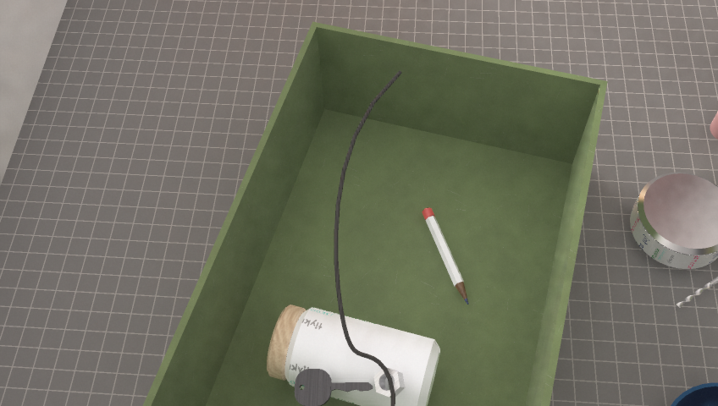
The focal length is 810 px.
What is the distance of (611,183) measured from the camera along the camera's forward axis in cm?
76.7

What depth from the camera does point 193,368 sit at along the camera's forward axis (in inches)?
24.01

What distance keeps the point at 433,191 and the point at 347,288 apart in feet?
0.42

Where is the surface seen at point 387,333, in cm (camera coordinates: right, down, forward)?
(2.2, 10.1, 62.8)

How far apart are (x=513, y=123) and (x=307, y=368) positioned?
0.30m

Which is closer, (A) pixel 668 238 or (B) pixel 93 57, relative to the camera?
(A) pixel 668 238

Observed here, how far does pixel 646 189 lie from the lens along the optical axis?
28.47 inches

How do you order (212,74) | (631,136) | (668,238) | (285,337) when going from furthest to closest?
1. (212,74)
2. (631,136)
3. (668,238)
4. (285,337)

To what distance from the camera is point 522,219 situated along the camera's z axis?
746mm

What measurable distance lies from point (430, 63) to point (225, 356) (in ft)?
1.01

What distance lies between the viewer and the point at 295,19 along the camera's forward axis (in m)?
0.89

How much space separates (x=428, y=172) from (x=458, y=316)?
150mm

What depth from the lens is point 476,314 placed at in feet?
2.29

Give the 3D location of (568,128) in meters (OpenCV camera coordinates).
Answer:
(0.190, -0.067, 0.735)

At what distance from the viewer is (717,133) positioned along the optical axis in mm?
786

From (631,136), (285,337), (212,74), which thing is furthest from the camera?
(212,74)

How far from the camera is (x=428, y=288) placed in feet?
2.33

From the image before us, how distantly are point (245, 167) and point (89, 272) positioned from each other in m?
0.17

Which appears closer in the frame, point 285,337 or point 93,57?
point 285,337

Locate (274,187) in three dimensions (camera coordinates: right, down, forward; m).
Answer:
(-0.074, -0.014, 0.709)

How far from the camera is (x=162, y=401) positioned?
561 mm

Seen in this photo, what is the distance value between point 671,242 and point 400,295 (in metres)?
0.24

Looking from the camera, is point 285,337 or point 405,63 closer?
point 285,337
